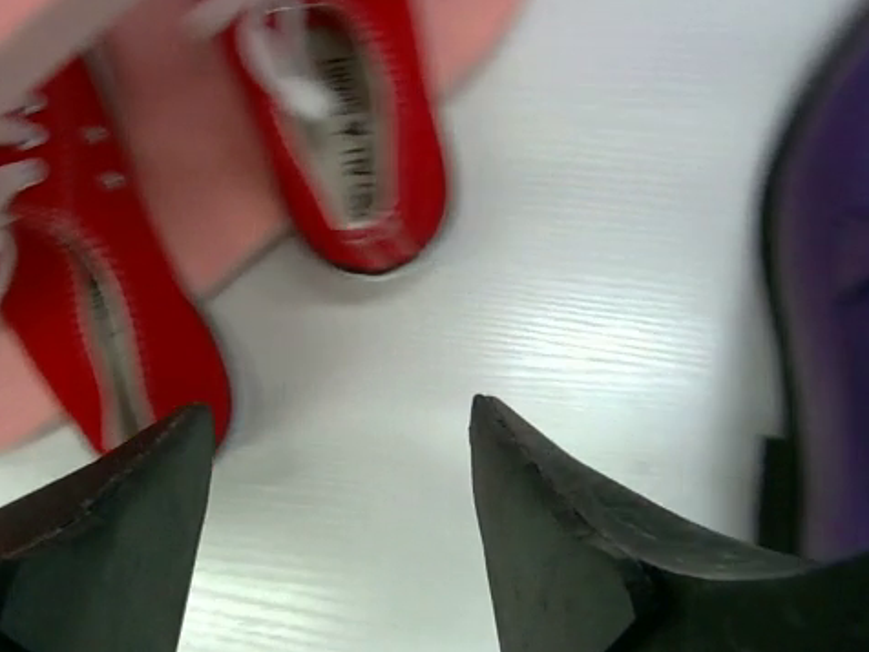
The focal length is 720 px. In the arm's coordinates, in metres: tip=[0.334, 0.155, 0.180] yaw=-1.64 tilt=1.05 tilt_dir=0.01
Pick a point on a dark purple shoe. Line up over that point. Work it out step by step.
Dark purple shoe: at (855, 207)
Going straight down, the gripper lands at: (401, 431)
Offset right in the image ~ 0.169 m
Offset up in the image ~ 0.077 m
Image right, in the arm's axes = (cos(yaw), sin(yaw)) = (cos(-1.64), sin(-1.64)) = (-0.069, -0.998)
Image up, in the arm's axes = (-sin(yaw), cos(yaw)) = (0.998, -0.069)
Move = offset right * image right + offset up * image up = 0.169 * (-0.069, -0.998) + 0.077 * (0.998, -0.069) = (0.065, -0.174) m
New position = tip + move = (0.334, 0.155) + (0.065, -0.174) = (0.399, -0.019) m
Length of the move = sqrt(0.065**2 + (-0.174)**2) = 0.186 m
Lined up before the move (within 0.02 m)? 0.186 >= 0.02, so no
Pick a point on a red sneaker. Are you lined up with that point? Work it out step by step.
Red sneaker: at (322, 48)
Going straight down, the gripper lands at: (401, 431)
Offset right in the image ~ -0.013 m
Offset up in the image ~ 0.110 m
Image right, in the arm's axes = (cos(yaw), sin(yaw)) = (cos(-1.64), sin(-1.64)) = (-0.069, -0.998)
Image up, in the arm's axes = (-sin(yaw), cos(yaw)) = (0.998, -0.069)
Move = offset right * image right + offset up * image up = -0.013 * (-0.069, -0.998) + 0.110 * (0.998, -0.069) = (0.111, 0.005) m
New position = tip + move = (0.334, 0.155) + (0.111, 0.005) = (0.445, 0.160) m
Length of the move = sqrt(0.111**2 + 0.005**2) = 0.111 m
Lined up (within 0.02 m)? 0.111 >= 0.02, so no
